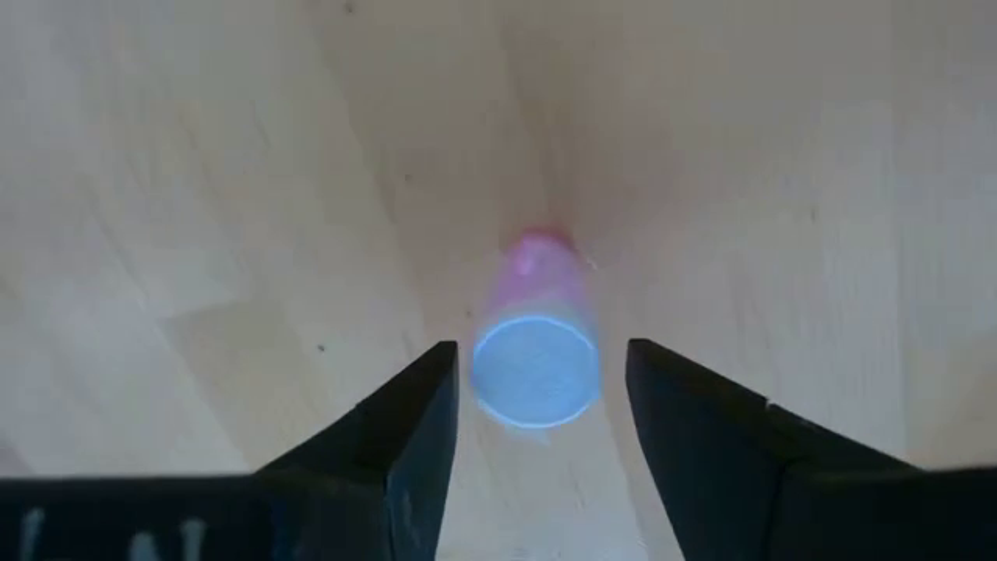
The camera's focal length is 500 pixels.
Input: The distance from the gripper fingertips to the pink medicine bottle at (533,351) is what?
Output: About 7 mm straight-line.
